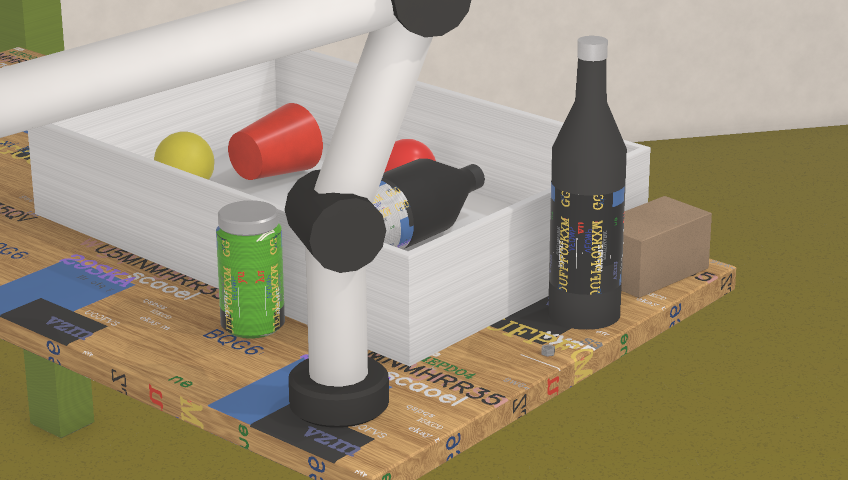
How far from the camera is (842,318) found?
3.957 metres

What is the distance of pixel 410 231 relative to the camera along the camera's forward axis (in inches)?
85.31

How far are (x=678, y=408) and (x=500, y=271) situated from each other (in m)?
1.652

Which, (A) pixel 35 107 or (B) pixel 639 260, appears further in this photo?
(B) pixel 639 260

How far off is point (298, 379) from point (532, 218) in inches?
13.34

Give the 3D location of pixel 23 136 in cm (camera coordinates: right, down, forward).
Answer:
(-52.5, -13.6, 256.7)

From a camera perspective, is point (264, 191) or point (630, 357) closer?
point (264, 191)

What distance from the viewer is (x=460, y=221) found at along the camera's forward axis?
2.289 metres

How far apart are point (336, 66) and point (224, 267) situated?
21.72 inches

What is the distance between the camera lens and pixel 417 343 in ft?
6.414

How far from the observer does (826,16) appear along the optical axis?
15.988 ft

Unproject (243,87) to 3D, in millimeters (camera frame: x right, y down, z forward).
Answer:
(-232, -196, 2517)

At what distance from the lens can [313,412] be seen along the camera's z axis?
6.022 feet

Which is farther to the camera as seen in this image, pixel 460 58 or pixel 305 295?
pixel 460 58

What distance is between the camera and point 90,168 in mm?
2220

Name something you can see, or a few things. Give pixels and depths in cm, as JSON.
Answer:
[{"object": "jar", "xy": [250, 269], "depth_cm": 197.7}, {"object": "box", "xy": [663, 245], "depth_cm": 210.1}]

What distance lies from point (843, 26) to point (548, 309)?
9.970 feet

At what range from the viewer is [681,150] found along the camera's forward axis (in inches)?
190.51
